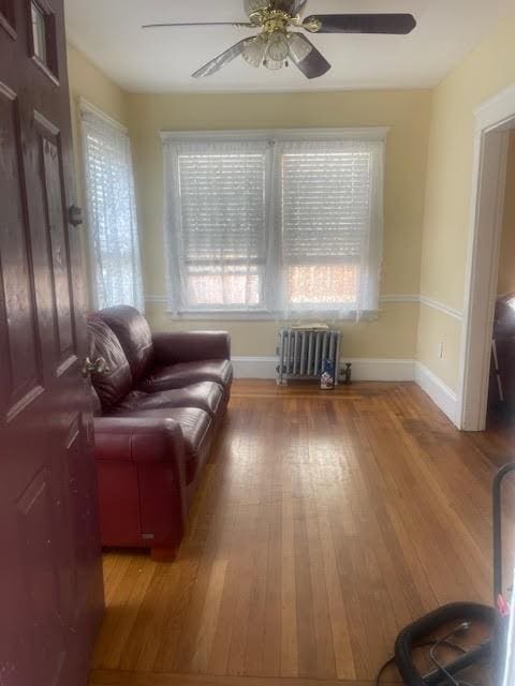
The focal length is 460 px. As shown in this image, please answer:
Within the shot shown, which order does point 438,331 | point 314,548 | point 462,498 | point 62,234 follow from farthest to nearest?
point 438,331, point 462,498, point 314,548, point 62,234

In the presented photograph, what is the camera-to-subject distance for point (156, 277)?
15.2 ft

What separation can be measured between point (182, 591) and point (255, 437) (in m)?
1.55

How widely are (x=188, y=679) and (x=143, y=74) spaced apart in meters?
4.12

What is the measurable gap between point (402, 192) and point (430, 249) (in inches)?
24.5

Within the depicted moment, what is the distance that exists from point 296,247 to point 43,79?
11.1ft

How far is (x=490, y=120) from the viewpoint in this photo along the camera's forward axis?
294 cm

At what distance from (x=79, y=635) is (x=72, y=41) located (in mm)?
3474

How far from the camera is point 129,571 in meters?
1.97

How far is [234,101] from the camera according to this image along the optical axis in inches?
167

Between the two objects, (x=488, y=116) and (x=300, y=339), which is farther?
(x=300, y=339)

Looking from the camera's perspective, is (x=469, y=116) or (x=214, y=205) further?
(x=214, y=205)

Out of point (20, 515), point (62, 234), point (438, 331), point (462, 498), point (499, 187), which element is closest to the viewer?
point (20, 515)

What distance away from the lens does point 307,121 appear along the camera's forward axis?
4.26m

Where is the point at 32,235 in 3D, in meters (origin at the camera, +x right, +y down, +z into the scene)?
(-0.54, -0.26, 1.10)

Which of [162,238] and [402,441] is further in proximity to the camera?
[162,238]

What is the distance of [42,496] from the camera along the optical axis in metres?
1.13

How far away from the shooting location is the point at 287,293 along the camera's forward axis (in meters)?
4.53

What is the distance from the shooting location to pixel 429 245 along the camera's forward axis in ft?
13.9

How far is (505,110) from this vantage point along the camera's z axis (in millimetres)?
2736

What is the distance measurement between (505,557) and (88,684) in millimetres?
1726

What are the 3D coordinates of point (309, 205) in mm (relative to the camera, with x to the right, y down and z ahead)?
(492, -1304, 4352)

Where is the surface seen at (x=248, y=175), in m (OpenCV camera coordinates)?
(-0.09, -1.58, 4.32)
